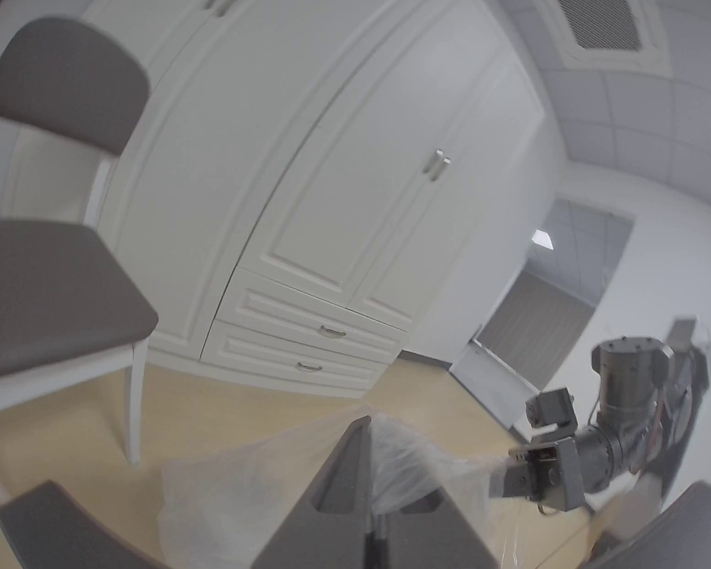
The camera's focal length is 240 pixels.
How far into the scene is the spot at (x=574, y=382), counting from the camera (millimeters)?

1414 millimeters

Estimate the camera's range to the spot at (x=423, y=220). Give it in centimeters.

83.7 centimeters

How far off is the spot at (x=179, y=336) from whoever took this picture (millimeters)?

636 millimeters

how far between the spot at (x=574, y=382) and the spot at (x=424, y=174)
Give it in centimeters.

212.1 centimeters

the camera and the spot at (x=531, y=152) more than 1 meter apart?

yes

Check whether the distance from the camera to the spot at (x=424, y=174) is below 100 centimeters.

yes

